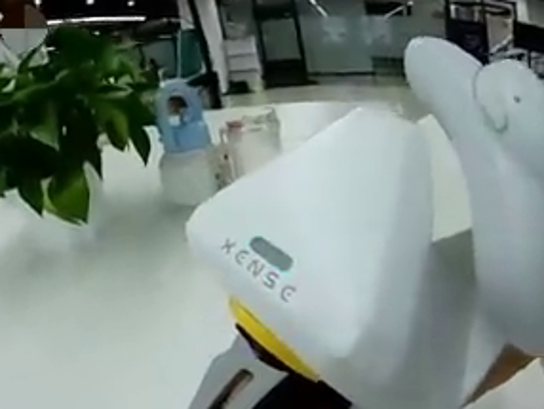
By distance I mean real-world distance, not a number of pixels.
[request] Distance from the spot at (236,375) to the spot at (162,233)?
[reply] About 17.6 inches.
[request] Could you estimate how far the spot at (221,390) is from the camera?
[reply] It's roughly 5.5 inches from the lens.
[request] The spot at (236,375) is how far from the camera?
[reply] Its depth is about 5.4 inches.
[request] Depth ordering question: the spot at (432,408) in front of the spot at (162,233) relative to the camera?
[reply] yep
